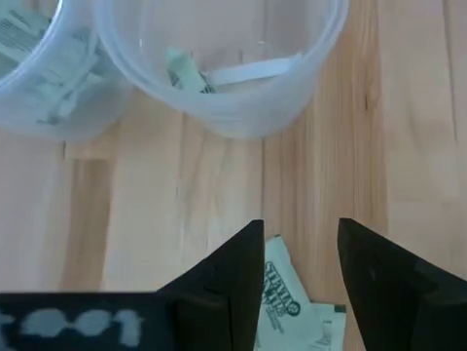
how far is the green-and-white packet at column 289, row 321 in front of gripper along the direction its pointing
I'd say 3.9 centimetres.
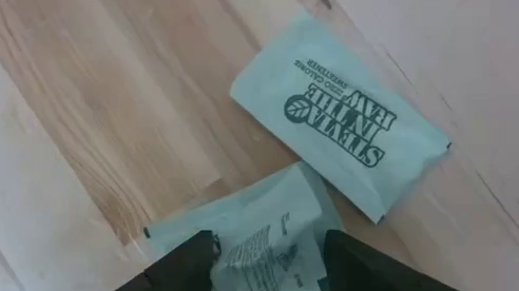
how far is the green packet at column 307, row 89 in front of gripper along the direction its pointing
I'd say 1.6 centimetres.
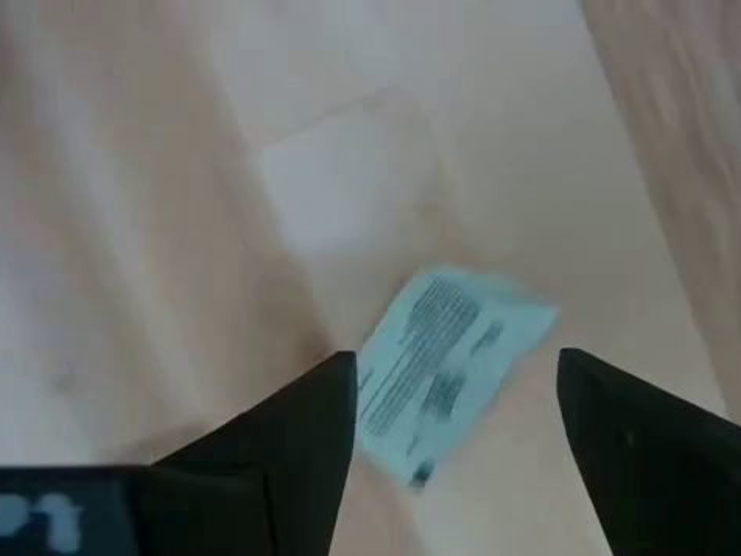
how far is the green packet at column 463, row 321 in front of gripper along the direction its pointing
I'd say 1.6 centimetres.
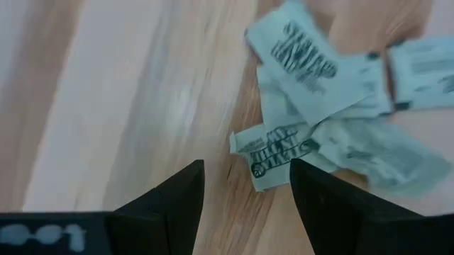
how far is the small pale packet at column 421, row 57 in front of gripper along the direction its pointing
I'd say 1.7 centimetres.
